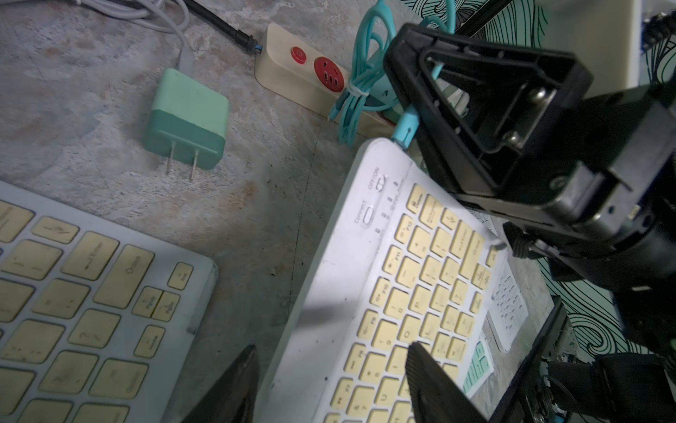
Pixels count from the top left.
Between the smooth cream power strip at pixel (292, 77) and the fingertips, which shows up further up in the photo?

the smooth cream power strip at pixel (292, 77)

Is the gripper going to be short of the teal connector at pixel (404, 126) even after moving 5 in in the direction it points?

no

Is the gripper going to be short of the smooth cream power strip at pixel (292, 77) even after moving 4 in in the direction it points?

yes

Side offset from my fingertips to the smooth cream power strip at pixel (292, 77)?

left: 1.5 in

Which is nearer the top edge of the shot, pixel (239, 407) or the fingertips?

the fingertips

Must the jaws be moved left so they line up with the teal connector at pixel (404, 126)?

no

